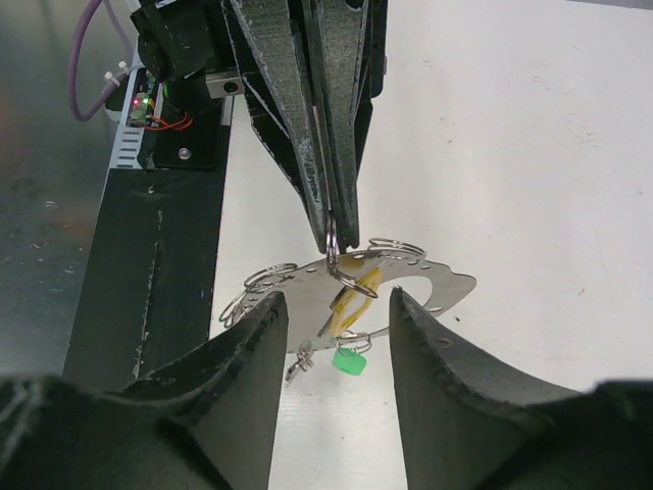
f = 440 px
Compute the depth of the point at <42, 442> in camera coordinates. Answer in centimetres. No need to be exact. 3 cm.
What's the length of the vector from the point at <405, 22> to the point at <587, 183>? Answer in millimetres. 335 mm.
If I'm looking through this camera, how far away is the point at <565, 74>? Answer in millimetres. 623 mm.
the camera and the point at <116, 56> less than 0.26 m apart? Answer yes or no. No.
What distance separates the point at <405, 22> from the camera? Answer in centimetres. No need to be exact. 63 cm.
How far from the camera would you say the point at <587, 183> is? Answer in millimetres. 548 mm.
